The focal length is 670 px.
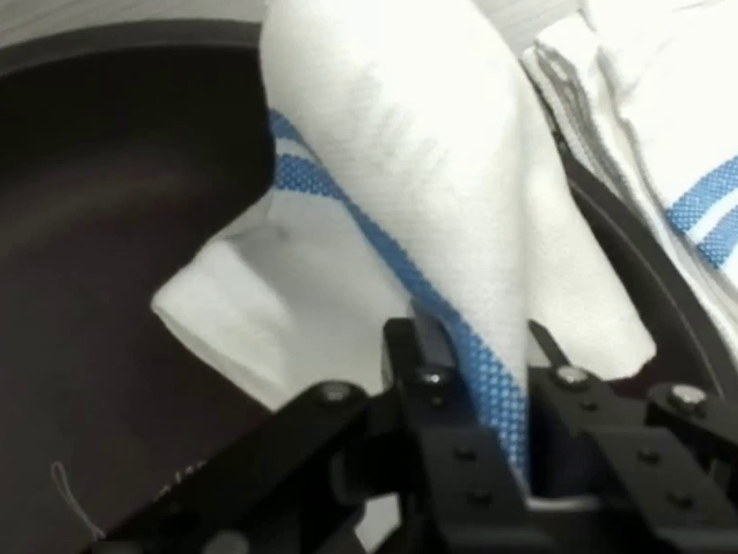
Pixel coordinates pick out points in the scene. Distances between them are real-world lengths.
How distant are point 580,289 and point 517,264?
0.113 feet

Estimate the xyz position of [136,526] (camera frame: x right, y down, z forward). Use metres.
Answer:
(-0.031, 0.033, 0.088)

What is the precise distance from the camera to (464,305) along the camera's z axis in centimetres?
14.2

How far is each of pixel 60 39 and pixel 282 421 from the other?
12.2cm

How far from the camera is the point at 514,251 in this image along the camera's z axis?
14.6 cm

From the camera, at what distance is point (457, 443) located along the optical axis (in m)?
0.102

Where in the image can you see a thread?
(71, 500)

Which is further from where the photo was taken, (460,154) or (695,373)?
(695,373)

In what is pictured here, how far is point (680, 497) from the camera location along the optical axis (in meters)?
0.093

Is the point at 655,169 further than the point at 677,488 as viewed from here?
Yes

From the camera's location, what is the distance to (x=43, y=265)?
219 mm

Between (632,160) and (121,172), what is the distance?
0.171 m

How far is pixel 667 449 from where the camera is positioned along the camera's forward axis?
103mm

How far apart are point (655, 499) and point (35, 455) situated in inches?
7.93

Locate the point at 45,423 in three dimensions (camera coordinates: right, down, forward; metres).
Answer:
(-0.109, 0.049, 0.223)

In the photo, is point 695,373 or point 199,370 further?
point 199,370

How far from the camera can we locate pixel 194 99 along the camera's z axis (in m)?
0.194

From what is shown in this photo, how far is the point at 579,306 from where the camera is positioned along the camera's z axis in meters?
0.172
